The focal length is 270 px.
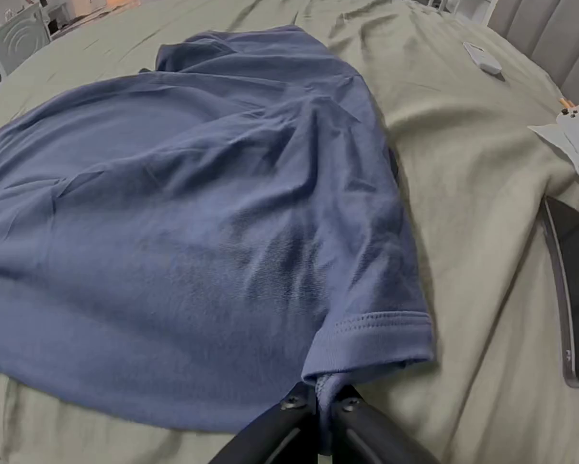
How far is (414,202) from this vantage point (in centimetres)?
16.1

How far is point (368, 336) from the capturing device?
96 mm

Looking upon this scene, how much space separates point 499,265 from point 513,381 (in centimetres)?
7.2

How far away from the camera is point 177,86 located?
22.8 cm

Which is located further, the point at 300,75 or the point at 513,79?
the point at 513,79

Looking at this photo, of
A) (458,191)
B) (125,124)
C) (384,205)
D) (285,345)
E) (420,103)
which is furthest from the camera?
(420,103)

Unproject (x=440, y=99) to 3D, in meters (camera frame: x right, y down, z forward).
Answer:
(0.153, -0.147, 0.239)

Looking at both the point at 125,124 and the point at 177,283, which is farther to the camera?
the point at 125,124

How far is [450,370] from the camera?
10.6cm

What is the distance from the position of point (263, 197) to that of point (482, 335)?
0.142 m

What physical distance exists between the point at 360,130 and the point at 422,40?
35.7 cm

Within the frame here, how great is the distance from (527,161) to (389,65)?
0.191m

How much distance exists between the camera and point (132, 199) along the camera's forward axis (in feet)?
0.528

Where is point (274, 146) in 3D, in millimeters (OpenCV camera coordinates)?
(-11, -56, 174)

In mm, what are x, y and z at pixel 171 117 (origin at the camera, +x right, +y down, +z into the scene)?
(-100, -97, 206)

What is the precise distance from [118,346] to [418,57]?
44.2 centimetres

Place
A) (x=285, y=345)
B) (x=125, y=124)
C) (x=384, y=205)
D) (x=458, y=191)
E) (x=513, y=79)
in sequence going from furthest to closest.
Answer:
1. (x=513, y=79)
2. (x=125, y=124)
3. (x=458, y=191)
4. (x=384, y=205)
5. (x=285, y=345)

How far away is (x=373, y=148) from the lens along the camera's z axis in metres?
0.162

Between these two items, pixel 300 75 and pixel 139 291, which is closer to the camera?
pixel 139 291

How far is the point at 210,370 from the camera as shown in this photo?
114mm

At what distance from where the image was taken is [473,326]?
0.115 meters

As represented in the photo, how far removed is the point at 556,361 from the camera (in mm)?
101

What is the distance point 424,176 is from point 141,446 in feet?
0.787
